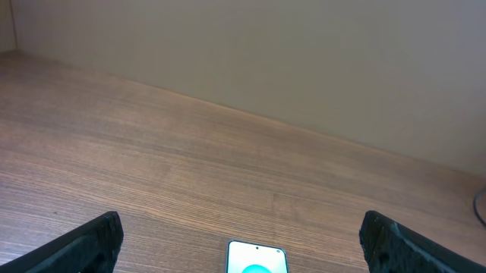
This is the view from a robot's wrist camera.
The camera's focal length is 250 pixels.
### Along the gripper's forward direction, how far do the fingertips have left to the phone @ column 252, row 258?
11.4 centimeters

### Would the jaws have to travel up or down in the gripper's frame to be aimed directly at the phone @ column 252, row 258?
down

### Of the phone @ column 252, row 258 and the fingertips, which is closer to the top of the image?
the fingertips

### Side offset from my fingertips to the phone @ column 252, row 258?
right 1.0 centimeters

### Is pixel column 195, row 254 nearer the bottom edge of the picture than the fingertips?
yes

